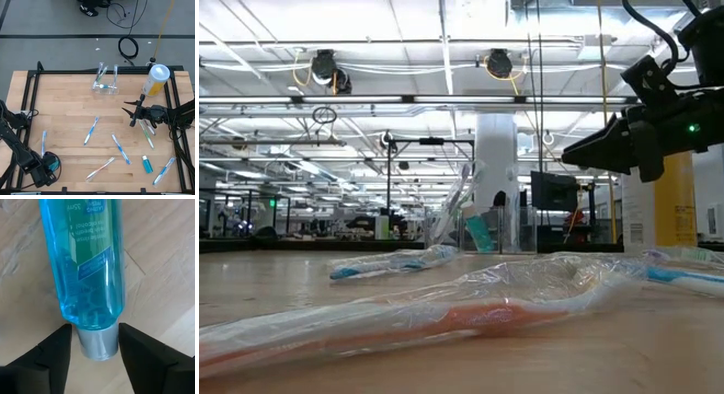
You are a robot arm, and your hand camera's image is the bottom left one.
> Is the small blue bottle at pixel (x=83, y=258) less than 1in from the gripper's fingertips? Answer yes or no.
no
